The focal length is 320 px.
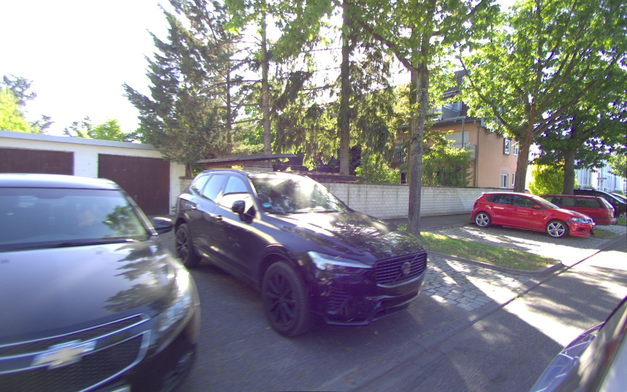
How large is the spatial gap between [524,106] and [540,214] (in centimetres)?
461

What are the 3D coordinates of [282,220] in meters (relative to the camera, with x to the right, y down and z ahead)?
(-0.30, 0.30, 3.62)

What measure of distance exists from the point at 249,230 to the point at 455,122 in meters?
26.9

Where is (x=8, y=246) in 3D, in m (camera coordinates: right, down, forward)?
(-2.10, 0.36, 2.26)

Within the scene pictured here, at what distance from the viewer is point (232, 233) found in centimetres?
413

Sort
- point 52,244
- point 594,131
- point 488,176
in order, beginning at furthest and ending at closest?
point 488,176 → point 594,131 → point 52,244

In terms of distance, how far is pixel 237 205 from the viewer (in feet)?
13.1

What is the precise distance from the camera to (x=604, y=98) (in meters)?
16.5

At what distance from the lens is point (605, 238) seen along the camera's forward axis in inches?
428

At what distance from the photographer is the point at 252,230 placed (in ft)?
12.4

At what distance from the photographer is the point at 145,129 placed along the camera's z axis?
35.0 ft

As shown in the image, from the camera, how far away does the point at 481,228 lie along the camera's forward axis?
39.7 feet

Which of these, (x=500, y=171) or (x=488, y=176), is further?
(x=500, y=171)

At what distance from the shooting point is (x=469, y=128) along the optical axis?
2598 cm

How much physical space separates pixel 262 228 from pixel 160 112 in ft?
29.2

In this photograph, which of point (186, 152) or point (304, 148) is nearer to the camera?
point (186, 152)

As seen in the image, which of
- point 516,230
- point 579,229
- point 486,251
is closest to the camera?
point 486,251

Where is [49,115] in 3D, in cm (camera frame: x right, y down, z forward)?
(-4625, -1311, 5765)

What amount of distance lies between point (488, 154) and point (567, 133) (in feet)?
16.8

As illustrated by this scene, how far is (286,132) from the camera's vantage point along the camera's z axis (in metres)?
13.6

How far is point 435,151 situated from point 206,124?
1086 centimetres

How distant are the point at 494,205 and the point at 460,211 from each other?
4659 mm

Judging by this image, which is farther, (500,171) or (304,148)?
(500,171)
